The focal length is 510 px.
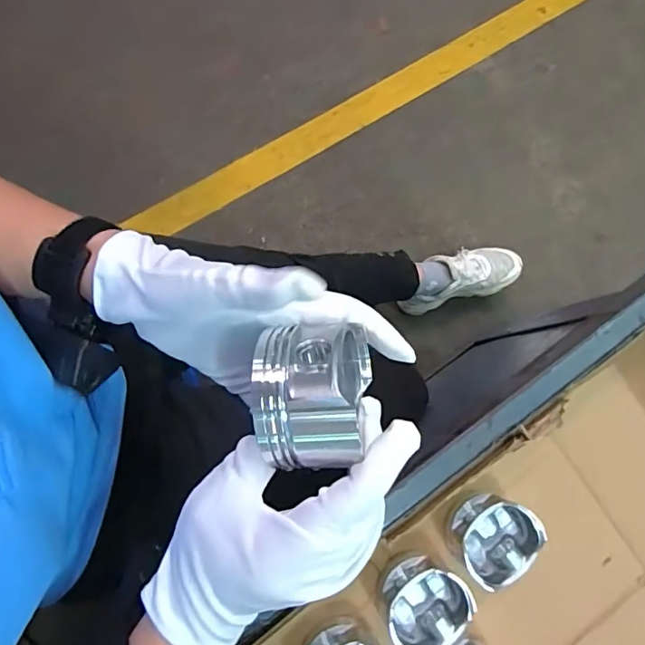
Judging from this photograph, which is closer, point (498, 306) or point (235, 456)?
point (235, 456)

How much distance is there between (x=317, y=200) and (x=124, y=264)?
2.846ft

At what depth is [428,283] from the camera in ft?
3.22

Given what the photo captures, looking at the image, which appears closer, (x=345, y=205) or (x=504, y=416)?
(x=504, y=416)

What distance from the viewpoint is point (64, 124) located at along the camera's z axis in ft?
3.78

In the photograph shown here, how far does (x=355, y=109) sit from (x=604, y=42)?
63.2 centimetres

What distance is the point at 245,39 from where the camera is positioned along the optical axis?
114.2cm

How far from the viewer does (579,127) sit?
118.3cm

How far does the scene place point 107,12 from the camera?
108.0 centimetres

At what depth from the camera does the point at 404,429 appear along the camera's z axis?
0.814ft

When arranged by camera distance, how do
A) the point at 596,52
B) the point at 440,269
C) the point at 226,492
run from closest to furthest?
the point at 226,492
the point at 440,269
the point at 596,52

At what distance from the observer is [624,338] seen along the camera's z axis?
0.43 metres

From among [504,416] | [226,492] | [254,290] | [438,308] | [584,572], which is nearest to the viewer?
[254,290]

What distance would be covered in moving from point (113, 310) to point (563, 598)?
49.0 cm

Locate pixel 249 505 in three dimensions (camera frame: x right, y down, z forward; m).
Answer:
(-0.037, 0.093, 0.260)

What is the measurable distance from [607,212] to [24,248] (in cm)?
127.2

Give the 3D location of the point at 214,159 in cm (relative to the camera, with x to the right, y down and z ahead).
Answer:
(-27.0, -40.7, 124.3)

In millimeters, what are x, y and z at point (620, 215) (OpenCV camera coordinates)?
(720, -261, 1222)

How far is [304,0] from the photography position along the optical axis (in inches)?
43.97

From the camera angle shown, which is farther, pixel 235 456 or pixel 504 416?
pixel 504 416

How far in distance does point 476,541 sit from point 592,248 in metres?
0.88

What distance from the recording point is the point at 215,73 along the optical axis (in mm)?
1169

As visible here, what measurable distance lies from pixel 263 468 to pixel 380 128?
1048 mm
